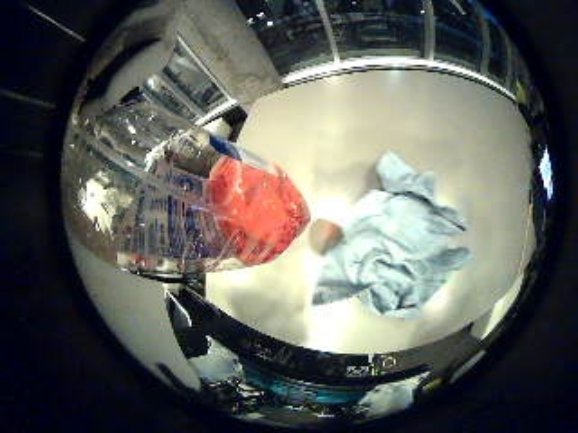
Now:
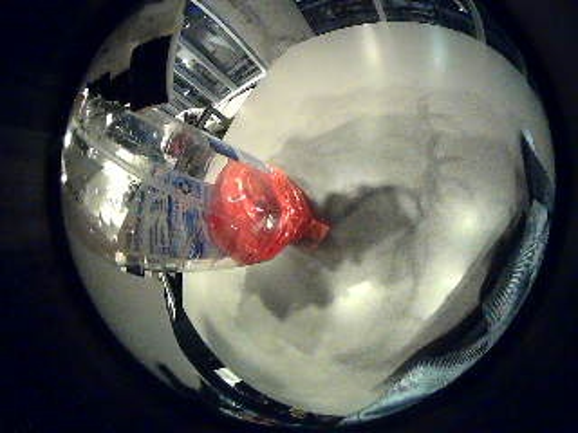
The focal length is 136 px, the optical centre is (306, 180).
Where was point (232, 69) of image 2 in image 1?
[199, 96]
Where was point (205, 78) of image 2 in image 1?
[170, 101]
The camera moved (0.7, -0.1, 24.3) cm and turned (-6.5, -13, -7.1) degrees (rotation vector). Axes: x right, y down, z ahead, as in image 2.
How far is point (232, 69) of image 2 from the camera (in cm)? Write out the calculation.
Match in image 1: (199, 96)
Lens distortion: too large to triangulate
Estimated depth ≈ 203.9 cm
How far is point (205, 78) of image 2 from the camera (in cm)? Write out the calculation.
Match in image 1: (170, 101)
Lens distortion: too large to triangulate
Estimated depth ≈ 214.1 cm
